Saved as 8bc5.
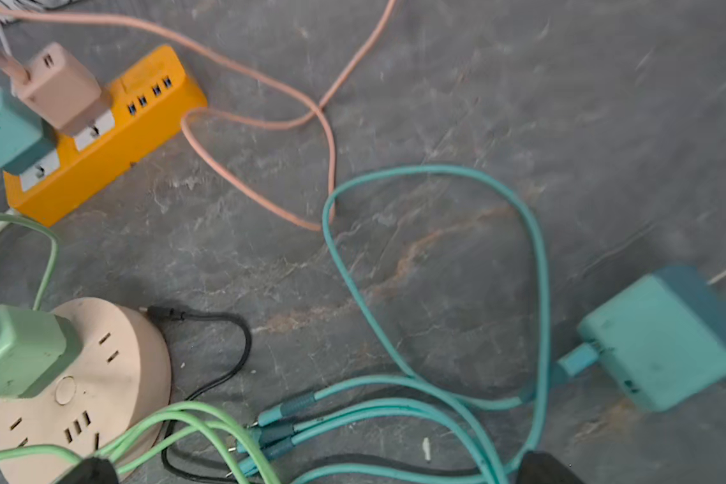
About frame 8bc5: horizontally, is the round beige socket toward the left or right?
left

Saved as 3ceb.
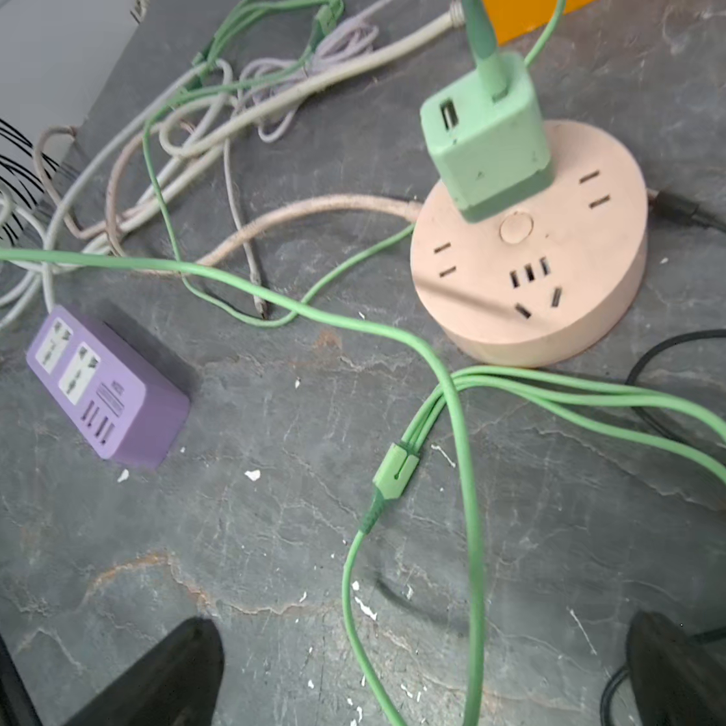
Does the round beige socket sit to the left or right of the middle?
right

